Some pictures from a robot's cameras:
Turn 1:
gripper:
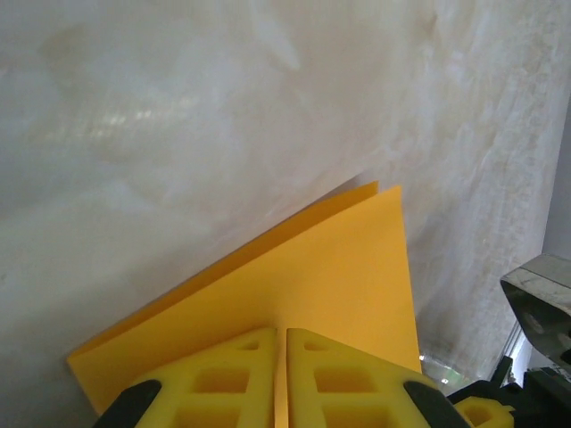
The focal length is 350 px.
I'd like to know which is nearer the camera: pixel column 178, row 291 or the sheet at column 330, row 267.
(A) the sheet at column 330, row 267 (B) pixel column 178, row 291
(B)
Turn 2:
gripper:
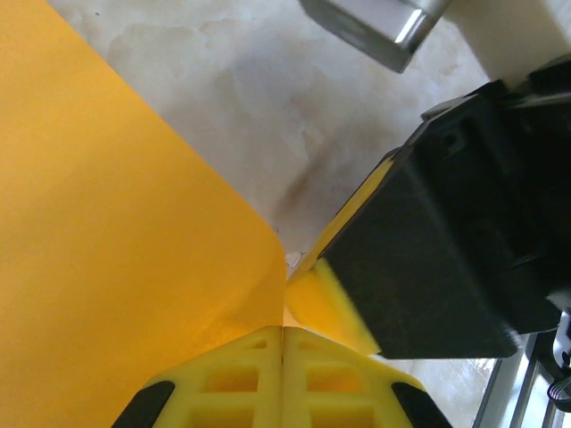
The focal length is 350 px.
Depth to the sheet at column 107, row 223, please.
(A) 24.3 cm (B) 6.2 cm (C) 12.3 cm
(C)
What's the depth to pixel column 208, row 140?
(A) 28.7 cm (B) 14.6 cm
(B)
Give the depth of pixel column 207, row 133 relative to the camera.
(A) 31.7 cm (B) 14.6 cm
(B)
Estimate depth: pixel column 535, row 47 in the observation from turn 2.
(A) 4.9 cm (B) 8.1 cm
(B)
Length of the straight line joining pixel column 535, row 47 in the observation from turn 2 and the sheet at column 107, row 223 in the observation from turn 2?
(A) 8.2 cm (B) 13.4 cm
(B)
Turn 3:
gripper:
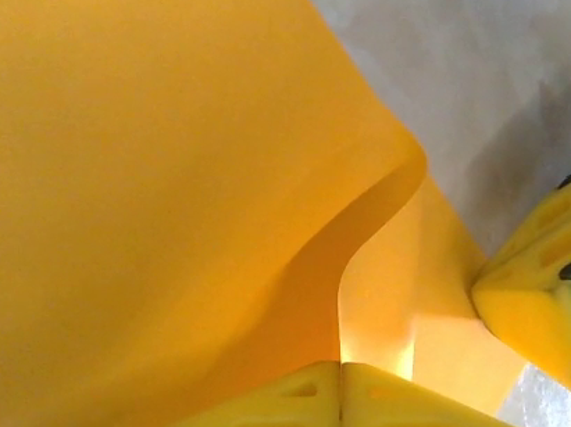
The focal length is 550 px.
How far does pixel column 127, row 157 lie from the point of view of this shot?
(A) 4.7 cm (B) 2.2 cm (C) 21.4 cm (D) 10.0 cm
(D)
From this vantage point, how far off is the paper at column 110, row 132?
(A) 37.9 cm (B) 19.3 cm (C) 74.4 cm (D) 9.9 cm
(D)
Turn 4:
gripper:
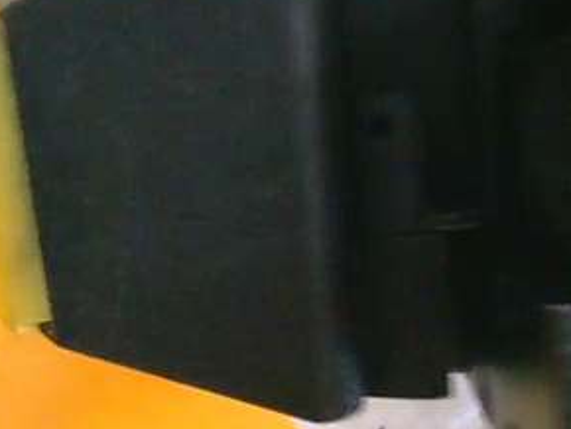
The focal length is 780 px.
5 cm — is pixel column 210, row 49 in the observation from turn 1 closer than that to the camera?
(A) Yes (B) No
(B)
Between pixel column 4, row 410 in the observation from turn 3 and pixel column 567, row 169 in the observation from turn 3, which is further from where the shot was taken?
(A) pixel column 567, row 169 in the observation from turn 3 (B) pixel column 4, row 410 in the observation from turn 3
(A)
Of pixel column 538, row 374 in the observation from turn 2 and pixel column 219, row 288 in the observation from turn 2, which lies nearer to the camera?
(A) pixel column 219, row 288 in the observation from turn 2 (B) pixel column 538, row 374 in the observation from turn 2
(A)
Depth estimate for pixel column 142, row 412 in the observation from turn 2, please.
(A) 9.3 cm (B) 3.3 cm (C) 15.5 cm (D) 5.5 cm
(D)
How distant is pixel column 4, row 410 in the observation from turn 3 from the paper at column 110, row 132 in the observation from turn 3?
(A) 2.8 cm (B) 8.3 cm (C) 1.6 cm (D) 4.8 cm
(D)
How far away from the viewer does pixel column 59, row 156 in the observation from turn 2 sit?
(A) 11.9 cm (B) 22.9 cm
(A)
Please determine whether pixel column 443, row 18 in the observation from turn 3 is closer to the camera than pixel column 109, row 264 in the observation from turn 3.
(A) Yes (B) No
(B)
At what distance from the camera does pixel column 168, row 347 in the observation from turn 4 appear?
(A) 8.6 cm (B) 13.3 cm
(A)
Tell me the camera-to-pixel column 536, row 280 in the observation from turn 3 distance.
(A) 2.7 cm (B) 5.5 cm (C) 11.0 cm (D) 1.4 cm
(C)
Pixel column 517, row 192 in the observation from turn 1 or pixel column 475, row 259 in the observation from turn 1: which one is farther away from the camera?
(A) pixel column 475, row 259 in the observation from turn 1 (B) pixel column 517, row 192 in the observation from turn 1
(B)
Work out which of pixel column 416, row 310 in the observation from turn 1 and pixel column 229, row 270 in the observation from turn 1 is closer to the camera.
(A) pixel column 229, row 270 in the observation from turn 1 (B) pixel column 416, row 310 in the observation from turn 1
(A)
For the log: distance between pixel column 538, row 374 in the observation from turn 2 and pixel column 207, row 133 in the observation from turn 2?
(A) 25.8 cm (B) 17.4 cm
(A)
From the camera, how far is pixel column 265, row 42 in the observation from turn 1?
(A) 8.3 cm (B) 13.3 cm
(A)
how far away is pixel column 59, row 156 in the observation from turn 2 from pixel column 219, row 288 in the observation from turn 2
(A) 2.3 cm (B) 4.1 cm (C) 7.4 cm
(C)
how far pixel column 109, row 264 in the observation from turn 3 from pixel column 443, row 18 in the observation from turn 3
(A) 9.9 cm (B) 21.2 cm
(A)
